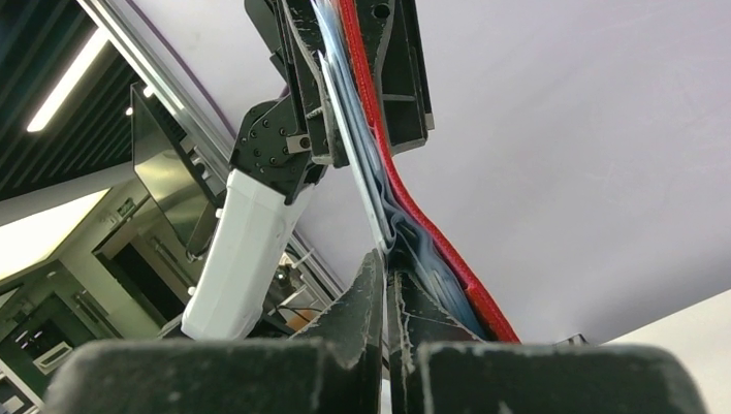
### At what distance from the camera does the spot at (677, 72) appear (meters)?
0.518 meters

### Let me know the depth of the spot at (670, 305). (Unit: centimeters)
61.0 centimeters

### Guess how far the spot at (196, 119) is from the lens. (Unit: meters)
0.733 meters

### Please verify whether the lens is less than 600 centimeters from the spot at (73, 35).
yep

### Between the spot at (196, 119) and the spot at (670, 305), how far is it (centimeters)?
77.2 centimeters

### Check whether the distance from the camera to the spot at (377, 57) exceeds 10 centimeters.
yep

